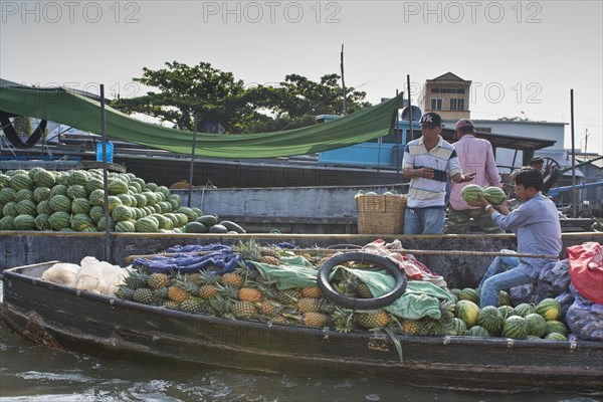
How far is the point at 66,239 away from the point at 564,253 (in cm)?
619

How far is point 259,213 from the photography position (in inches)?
423

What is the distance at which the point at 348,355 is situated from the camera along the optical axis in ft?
14.3

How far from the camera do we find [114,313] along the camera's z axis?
16.2 feet

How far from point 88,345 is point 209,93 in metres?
22.0

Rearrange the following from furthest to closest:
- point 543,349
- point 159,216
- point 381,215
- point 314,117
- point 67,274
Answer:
1. point 314,117
2. point 159,216
3. point 381,215
4. point 67,274
5. point 543,349

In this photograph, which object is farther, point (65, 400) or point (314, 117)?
point (314, 117)

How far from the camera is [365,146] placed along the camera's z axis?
16.6 meters

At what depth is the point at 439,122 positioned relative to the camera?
5887 millimetres

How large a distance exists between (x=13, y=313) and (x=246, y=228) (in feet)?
15.6

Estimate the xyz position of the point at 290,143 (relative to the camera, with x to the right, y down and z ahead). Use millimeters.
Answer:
(-229, -1255, 11695)

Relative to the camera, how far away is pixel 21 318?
5.49 meters

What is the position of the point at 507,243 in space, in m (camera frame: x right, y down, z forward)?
(2.39, 0.50, 6.27)

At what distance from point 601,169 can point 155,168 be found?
2596 centimetres

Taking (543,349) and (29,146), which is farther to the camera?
(29,146)

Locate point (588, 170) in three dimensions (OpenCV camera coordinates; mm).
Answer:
(17070, -1824, 32031)

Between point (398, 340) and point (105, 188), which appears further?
point (105, 188)

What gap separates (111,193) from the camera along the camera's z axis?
8.17 metres

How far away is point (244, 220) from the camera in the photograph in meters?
9.74

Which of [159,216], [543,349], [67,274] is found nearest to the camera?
[543,349]

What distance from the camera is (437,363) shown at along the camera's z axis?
4.25 m

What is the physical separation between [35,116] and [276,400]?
9.51 metres

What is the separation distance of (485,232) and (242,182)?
1034 centimetres
